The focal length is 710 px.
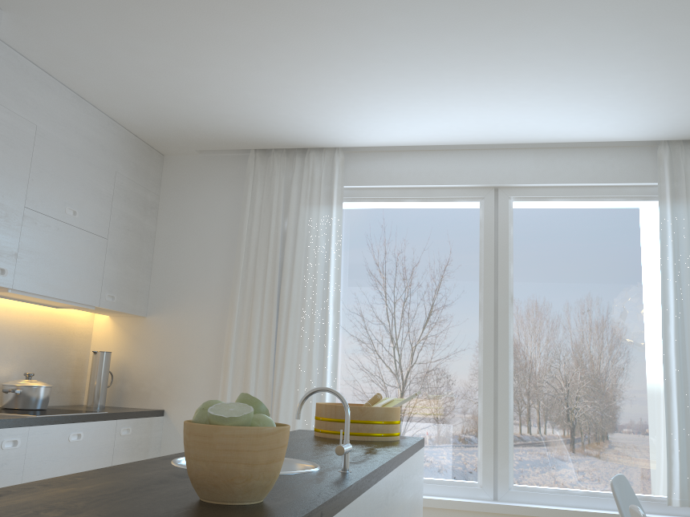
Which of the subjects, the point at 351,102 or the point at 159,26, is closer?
the point at 159,26

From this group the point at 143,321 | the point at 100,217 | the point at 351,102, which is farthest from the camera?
the point at 143,321

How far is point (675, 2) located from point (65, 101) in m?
3.06

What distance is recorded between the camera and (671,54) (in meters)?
3.17

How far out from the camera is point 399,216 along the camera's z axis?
15.4ft

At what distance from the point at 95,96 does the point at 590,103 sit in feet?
9.02

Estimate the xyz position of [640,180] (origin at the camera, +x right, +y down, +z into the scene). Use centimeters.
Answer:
(181, -48, 434)

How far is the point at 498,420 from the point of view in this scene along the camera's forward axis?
14.2 feet

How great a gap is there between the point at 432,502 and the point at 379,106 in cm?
231

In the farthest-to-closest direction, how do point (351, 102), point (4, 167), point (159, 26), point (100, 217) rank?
point (100, 217) > point (351, 102) > point (4, 167) > point (159, 26)

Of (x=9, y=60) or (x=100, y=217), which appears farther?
(x=100, y=217)

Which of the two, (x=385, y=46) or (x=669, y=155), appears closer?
(x=385, y=46)

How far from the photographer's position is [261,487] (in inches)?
52.3

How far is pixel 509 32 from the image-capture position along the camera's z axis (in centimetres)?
305

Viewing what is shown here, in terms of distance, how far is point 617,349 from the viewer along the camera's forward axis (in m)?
4.28

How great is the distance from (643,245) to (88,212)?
3.34m

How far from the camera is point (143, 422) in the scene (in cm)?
442

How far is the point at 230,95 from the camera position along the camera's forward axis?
3898 millimetres

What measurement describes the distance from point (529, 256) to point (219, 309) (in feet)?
6.71

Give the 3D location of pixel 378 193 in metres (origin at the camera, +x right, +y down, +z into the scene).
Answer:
(0.22, -0.43, 4.73)

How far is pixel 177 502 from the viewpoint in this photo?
4.30ft

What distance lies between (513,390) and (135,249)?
8.45 feet

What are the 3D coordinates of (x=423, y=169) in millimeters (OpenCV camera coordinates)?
(513, -584, 4634)
